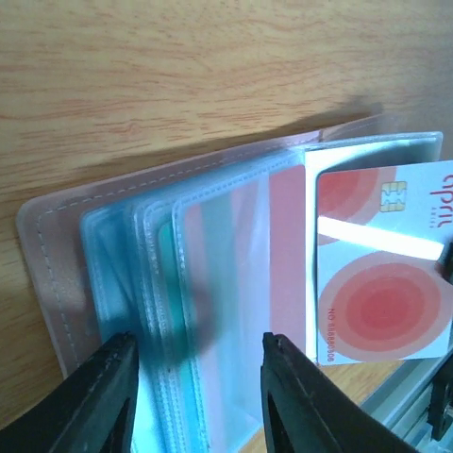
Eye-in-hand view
Panning which way, left or right, would carry the card at [385, 282] out of view before it ever reaches the centre? -> Left
To make the centring error on the holder at [49, 273] worse, should the camera be rotated right or left? -> Right
Assuming x increases rightward, does the card at [385, 282] have a smaller x-coordinate than the image's centre pixel? -> No
